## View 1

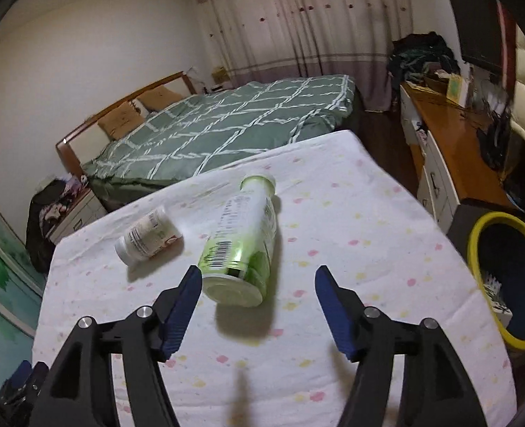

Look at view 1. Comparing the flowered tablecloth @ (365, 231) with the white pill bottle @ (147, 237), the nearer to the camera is the flowered tablecloth.
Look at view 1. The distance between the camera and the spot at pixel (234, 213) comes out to 0.185 meters.
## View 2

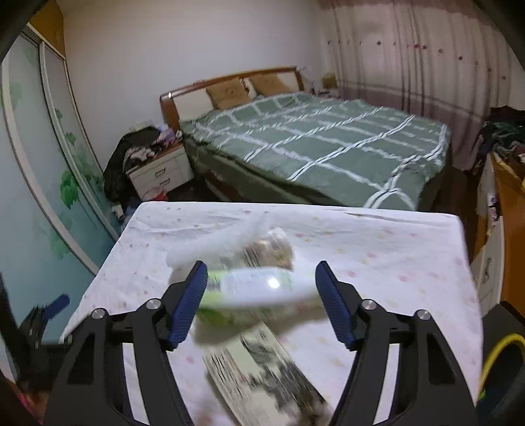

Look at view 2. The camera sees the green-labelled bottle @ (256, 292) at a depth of 0.184 meters.
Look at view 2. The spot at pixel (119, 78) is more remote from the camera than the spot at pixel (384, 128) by 0.201 meters.
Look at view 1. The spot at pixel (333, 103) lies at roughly 0.997 meters from the camera.
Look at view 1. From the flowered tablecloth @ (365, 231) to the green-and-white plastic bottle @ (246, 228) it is 0.118 meters.
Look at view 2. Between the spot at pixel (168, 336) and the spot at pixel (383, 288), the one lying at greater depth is the spot at pixel (383, 288).
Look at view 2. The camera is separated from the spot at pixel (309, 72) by 2.470 meters.
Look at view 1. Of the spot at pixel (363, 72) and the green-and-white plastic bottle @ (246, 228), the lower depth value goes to the green-and-white plastic bottle @ (246, 228).
